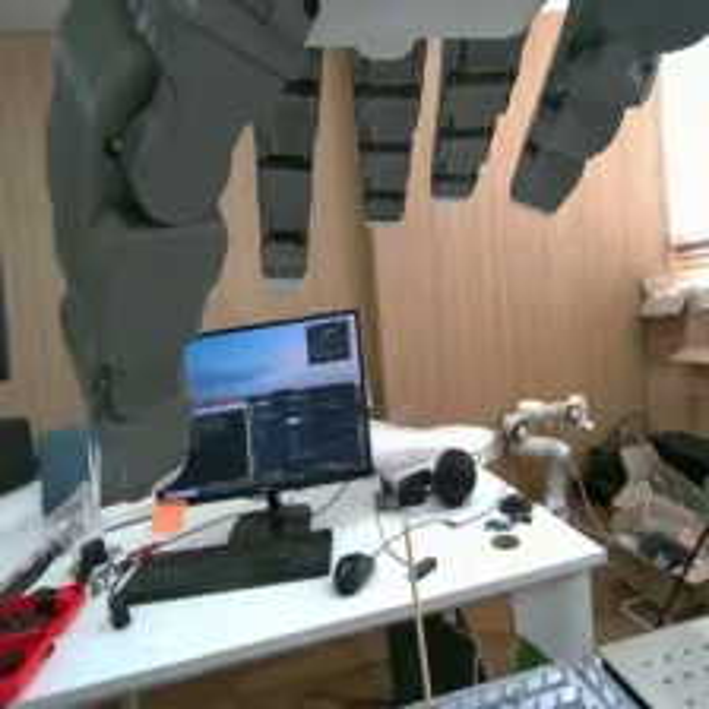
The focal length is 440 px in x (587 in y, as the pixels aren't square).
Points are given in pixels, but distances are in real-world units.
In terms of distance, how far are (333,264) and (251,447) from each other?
1914mm

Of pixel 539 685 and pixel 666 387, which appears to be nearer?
pixel 539 685

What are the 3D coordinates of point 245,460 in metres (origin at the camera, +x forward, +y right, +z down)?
(1.082, -0.284, 0.202)

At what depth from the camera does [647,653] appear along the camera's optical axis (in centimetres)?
48.6

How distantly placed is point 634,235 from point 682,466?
4.617 ft

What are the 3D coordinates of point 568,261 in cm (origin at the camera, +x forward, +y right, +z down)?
(295.0, 142.8, -47.3)

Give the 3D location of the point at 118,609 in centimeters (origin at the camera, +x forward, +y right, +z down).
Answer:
(80.4, -44.9, 36.1)

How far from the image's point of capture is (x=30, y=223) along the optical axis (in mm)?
2568

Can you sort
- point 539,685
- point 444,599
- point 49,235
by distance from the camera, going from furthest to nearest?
point 49,235 → point 444,599 → point 539,685

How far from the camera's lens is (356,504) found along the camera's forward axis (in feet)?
3.853

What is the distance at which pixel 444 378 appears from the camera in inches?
109.79

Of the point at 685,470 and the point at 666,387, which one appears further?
the point at 666,387

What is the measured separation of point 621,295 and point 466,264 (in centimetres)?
117.9

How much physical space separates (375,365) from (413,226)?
2.351ft

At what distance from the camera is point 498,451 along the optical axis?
1.321 meters

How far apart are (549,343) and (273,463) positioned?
7.866ft

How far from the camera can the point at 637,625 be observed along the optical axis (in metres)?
1.846

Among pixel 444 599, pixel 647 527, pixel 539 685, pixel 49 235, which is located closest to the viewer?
pixel 539 685

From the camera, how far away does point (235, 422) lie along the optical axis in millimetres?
1090

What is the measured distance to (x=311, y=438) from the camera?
42.82 inches

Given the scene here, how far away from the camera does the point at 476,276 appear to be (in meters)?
2.819

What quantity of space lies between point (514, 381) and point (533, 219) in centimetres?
82.6

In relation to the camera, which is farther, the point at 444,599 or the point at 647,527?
the point at 647,527
